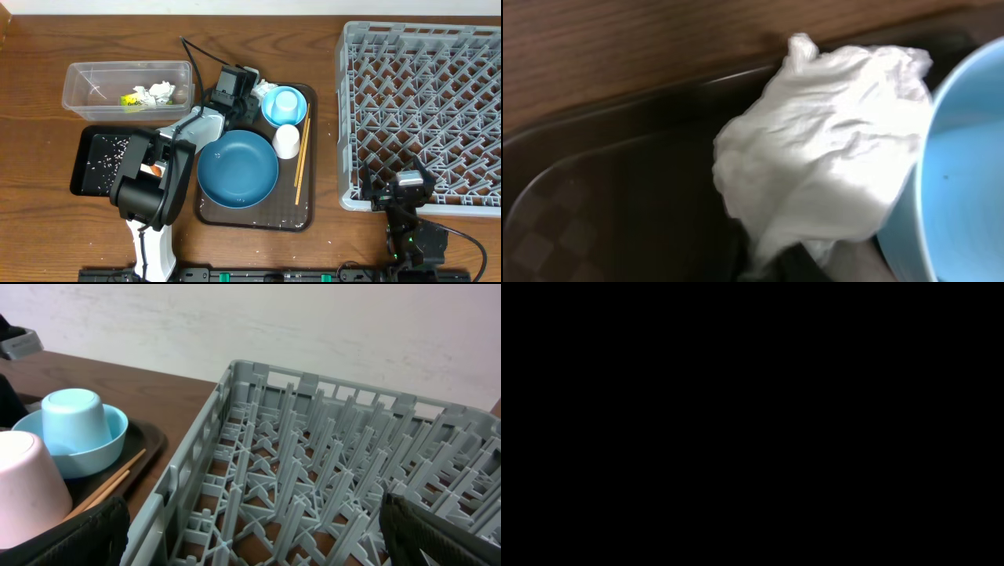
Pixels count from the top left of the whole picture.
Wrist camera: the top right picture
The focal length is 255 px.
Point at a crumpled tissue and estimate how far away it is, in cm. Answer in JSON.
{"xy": [817, 157], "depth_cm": 7.4}
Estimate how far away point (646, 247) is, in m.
0.104
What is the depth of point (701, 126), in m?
0.117
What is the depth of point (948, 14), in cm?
14.0
